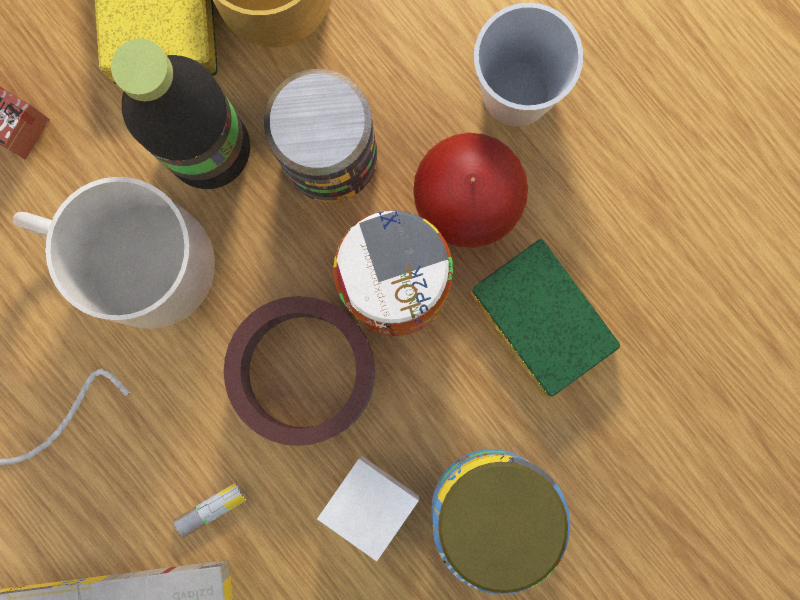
Operator: I'm wondering how far the can near 322,134 is from the jar near 393,272. Reply in plain English.
Robot: Around 0.095 metres, point to point.
Operator: Tell me which of the can near 322,134 and point 217,73 sits nearer to the lens. Reply in plain English.
Robot: It's the can near 322,134.
Operator: Depth to point 574,309, please. Reply in plain English.
Robot: That's 0.907 metres.
Operator: Does the mug near 126,253 lie beyond 2 metres of the camera?
Robot: No
Operator: the camera and the cube near 369,508 more than 0.5 metres apart?
Robot: Yes
